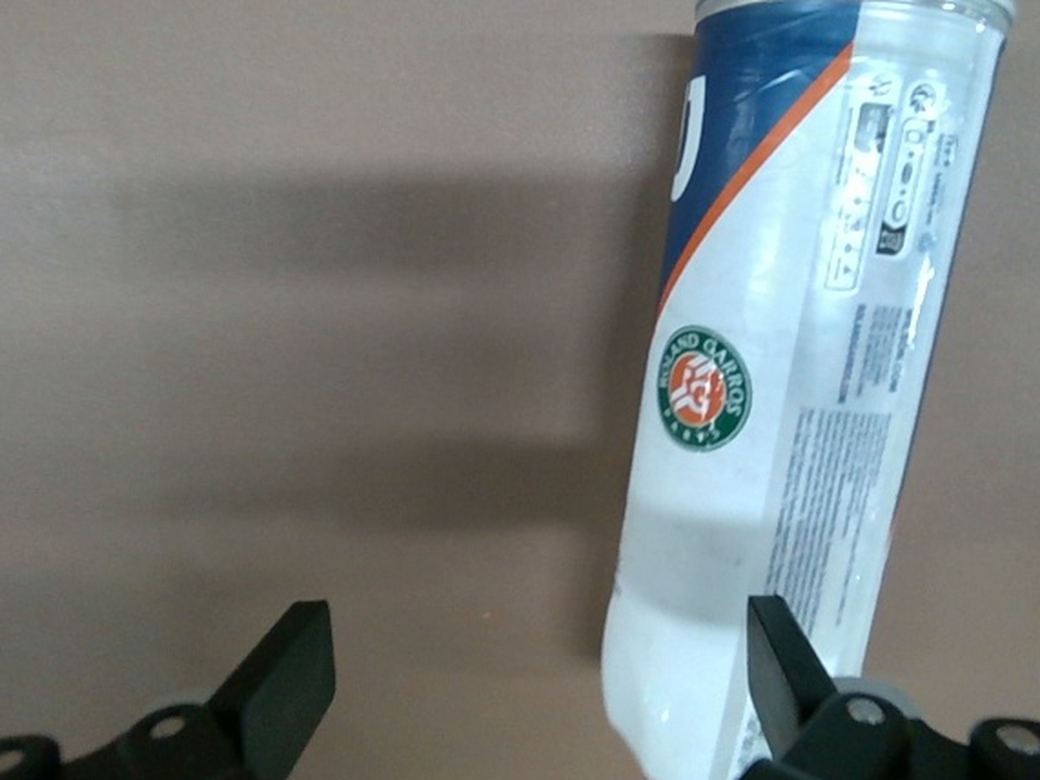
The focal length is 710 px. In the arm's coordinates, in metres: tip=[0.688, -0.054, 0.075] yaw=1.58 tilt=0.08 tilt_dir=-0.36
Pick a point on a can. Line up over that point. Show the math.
Can: at (840, 90)
Going straight down, the gripper lands at: (559, 485)
Gap right in the picture ≈ 0.064 m
Gap up in the picture ≈ 0.114 m
Picture right, in the arm's axes = (cos(yaw), sin(yaw)) = (cos(1.58), sin(1.58)) = (-0.009, 1.000)
Picture up, in the arm's axes = (-sin(yaw), cos(yaw)) = (-1.000, -0.009)
Move = gap right * picture right + gap up * picture up = 0.064 * (-0.009, 1.000) + 0.114 * (-1.000, -0.009) = (-0.115, 0.063) m
New position = tip + move = (0.688, -0.054) + (-0.115, 0.063) = (0.573, 0.009) m
Length of the move = sqrt((-0.115)^2 + 0.063^2) = 0.131 m
Lined up already (within 0.02 m)? 0.131 >= 0.02, so no
